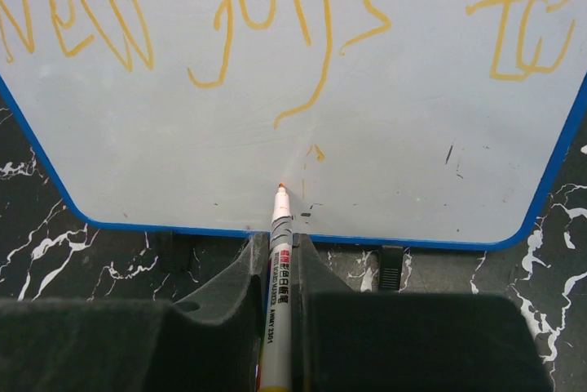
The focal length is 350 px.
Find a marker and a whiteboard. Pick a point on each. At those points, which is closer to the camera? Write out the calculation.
Marker: at (275, 369), depth ≈ 8.4 cm
Whiteboard: at (399, 105), depth ≈ 16.7 cm
Comparison: 8.4 < 16.7
Answer: marker
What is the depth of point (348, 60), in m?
0.16
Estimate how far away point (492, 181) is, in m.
0.18
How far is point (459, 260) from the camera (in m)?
0.23
